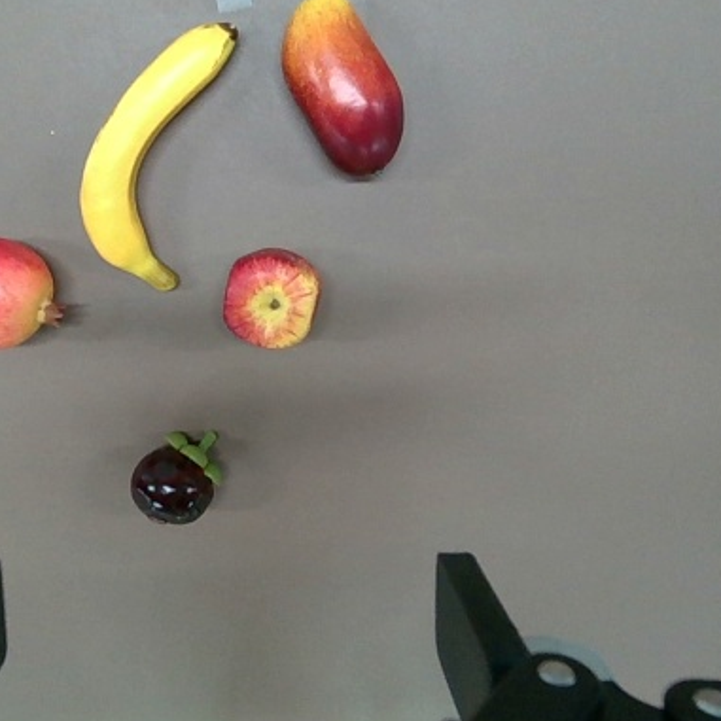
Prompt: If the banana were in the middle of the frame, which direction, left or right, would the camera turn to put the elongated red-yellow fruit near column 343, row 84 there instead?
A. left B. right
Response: B

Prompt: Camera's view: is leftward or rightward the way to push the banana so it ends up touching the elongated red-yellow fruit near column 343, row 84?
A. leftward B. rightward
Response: B

